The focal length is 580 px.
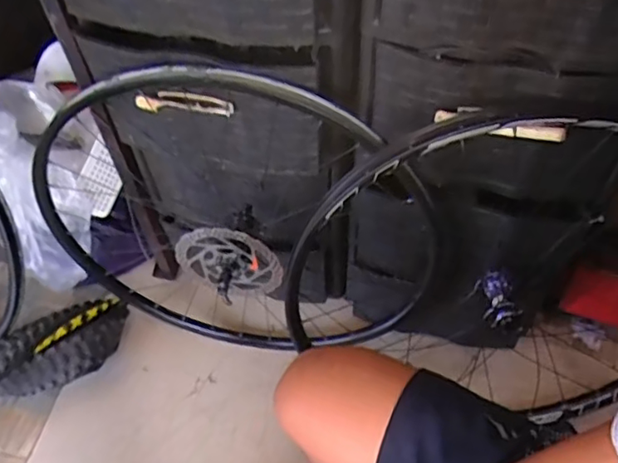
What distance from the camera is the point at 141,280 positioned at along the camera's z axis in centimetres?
115.3

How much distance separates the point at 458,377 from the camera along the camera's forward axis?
1055 millimetres

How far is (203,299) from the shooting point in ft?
3.67

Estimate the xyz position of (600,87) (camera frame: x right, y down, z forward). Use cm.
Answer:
(30.2, -15.0, 60.6)

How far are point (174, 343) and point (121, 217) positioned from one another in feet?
0.86

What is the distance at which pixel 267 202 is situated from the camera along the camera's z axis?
0.90 m

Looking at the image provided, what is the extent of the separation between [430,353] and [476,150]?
18.87 inches

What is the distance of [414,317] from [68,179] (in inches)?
24.21

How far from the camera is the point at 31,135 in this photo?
1001mm

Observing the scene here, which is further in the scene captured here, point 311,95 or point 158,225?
point 158,225

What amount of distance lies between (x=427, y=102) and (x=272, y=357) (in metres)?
0.57

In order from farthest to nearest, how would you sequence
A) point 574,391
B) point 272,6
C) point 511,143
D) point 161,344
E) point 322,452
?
point 161,344 → point 574,391 → point 511,143 → point 272,6 → point 322,452

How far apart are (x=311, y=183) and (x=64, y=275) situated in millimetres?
472

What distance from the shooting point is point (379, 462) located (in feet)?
1.55

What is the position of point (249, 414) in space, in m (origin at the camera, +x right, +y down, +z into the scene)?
(-0.103, 0.318, 1.013)

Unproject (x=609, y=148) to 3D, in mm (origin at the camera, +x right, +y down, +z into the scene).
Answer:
(340, -95, 662)

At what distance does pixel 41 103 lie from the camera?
99.0cm

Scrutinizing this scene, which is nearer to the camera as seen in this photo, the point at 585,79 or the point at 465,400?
the point at 465,400

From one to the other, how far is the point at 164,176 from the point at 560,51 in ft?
1.98

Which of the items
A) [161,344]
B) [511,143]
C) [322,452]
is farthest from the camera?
[161,344]

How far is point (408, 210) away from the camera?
29.42 inches

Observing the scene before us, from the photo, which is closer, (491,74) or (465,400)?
(465,400)

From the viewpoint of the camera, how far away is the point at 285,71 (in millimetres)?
637
